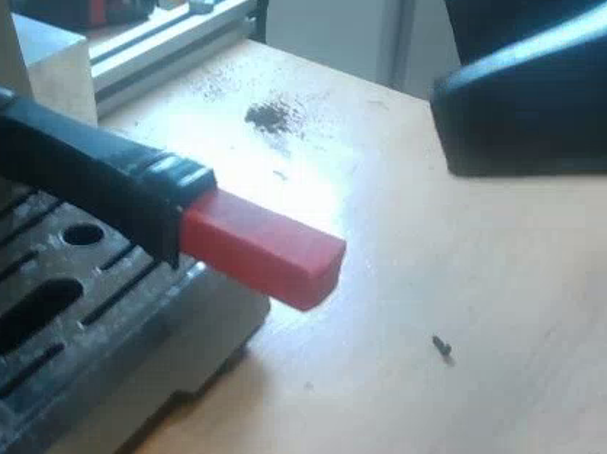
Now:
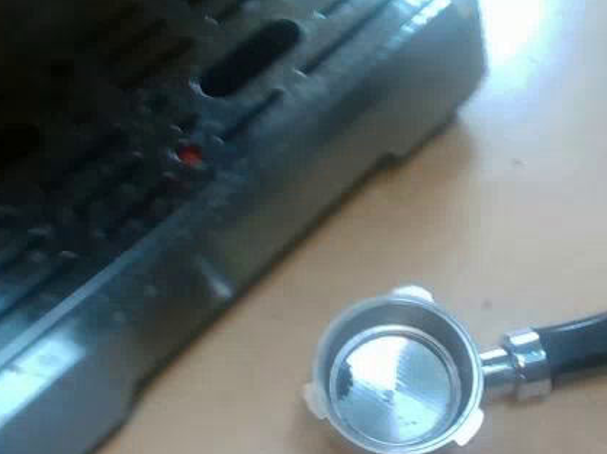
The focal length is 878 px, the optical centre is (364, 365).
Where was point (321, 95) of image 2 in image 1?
[103, 343]
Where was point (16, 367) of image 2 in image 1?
out of view
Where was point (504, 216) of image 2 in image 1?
[303, 438]
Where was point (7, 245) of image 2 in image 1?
out of view
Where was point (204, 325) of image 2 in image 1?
out of view
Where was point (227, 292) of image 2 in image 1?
out of view
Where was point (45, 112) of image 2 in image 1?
out of view
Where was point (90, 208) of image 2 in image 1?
out of view
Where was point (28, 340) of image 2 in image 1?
out of view
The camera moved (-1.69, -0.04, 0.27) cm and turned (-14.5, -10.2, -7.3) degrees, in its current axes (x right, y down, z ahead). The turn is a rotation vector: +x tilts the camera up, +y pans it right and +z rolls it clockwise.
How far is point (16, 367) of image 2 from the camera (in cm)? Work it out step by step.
Match in image 1: out of view, so can't triangulate
Depth by eye: about 28.2 cm
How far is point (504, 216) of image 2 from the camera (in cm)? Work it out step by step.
Match in image 1: (303, 438)
Lens distortion: small
With the camera's turn undone = (303, 438) rotated by (14.5, 10.2, 7.3) degrees = (466, 216)
Shift in x = 466 - 504 = -38 px
Pixels from centre = 466 - 364 = 102 px
Depth = (focal length * move right - pixels from centre * move ahead) / shift = (878 * (-1.69) - 102 * 0.27) / (-38) = (-1483.82 - 27.54) / (-38) = -1511.36 / (-38) = 39.8 cm
